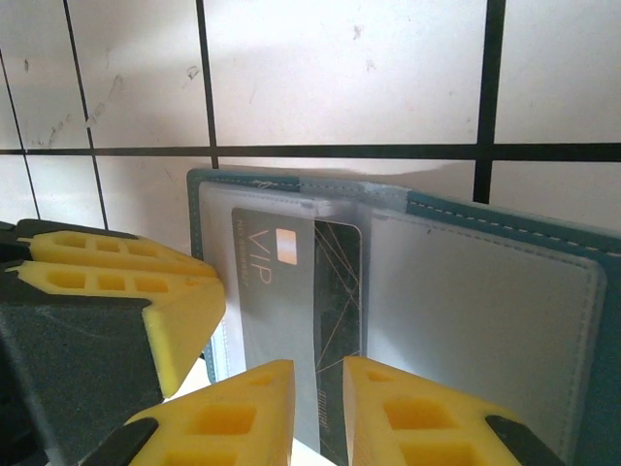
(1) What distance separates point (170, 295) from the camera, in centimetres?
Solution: 12.0 cm
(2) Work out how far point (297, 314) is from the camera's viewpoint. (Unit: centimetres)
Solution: 12.6 cm
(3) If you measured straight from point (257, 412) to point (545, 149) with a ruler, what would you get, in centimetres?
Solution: 8.3 cm
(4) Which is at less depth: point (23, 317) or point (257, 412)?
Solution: point (257, 412)
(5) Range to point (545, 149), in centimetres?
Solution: 8.6 cm
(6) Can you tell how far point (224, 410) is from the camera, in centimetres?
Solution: 7.1 cm
